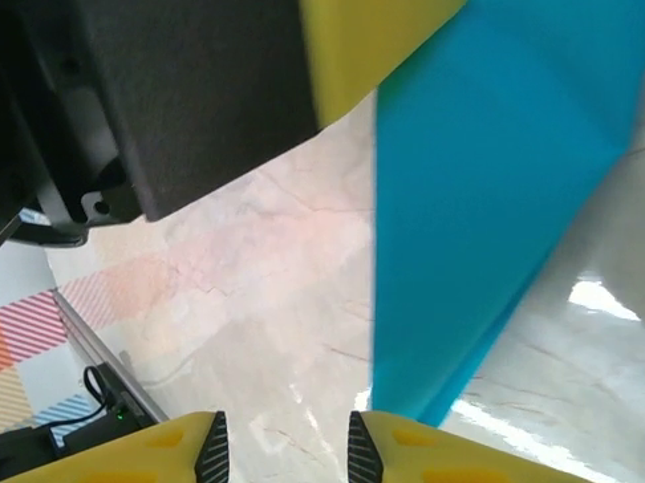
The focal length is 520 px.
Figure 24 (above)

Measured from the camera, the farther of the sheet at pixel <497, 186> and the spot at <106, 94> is the sheet at pixel <497, 186>.
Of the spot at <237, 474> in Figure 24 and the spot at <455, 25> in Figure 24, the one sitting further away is the spot at <237, 474> in Figure 24.
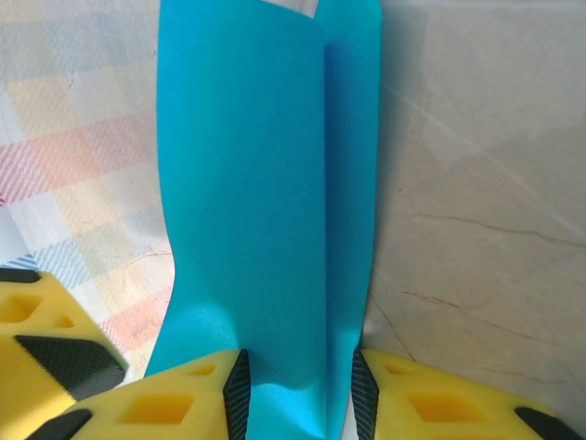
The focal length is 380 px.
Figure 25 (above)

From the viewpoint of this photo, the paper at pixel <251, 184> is seven centimetres away.
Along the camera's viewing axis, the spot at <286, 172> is seven centimetres out.
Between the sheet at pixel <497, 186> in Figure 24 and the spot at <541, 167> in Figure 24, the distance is one centimetre.
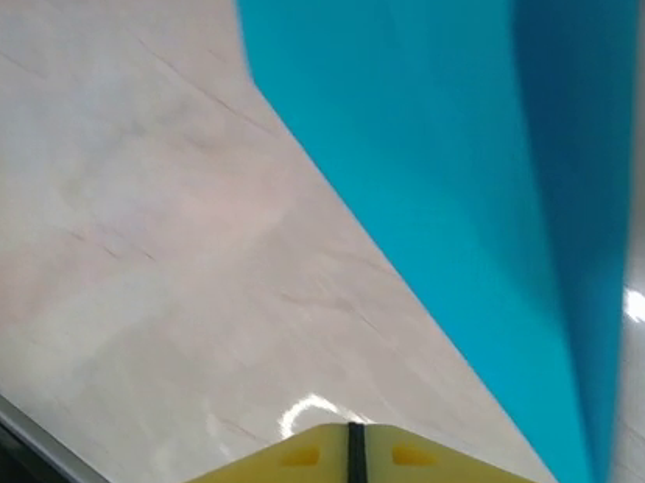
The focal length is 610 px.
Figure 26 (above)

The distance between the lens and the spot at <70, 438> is thirty-six centimetres.
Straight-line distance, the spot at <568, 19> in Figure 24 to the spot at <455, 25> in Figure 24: two centimetres.
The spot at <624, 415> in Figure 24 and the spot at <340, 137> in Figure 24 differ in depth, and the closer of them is the spot at <624, 415> in Figure 24.
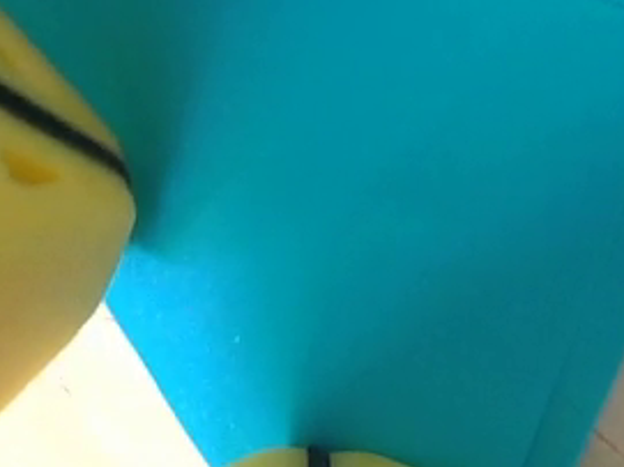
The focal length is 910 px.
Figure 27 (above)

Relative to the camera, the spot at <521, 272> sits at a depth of seven centimetres.
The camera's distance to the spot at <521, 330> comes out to eight centimetres.
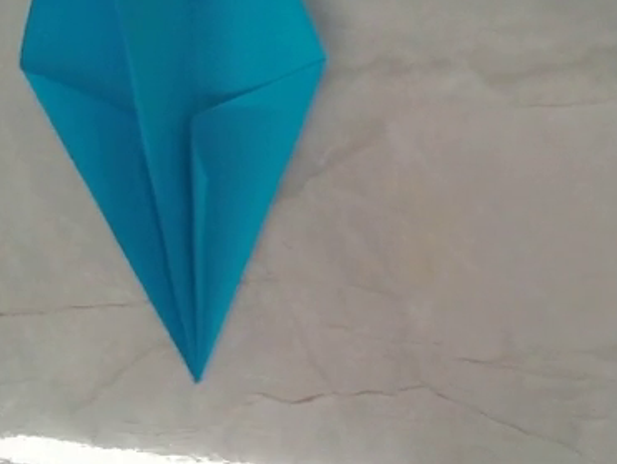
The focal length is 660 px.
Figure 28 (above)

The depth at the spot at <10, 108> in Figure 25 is twenty-seven centimetres.
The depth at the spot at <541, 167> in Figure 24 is ten centimetres.
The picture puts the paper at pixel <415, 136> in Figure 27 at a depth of seven centimetres.
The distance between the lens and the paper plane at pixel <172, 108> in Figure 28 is twenty-two centimetres.
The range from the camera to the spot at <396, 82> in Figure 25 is six centimetres.
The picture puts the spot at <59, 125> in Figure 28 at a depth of twenty-two centimetres.
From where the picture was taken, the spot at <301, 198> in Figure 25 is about seven centimetres away.
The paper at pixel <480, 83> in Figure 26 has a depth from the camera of twelve centimetres.
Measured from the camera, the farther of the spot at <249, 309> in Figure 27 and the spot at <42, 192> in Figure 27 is the spot at <249, 309> in Figure 27.
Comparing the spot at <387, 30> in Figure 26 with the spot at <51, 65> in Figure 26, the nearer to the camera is the spot at <387, 30> in Figure 26.
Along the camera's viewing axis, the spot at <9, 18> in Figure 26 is twenty-four centimetres out.
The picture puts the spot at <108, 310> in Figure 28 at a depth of twenty-five centimetres.
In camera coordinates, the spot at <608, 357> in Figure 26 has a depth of twelve centimetres.
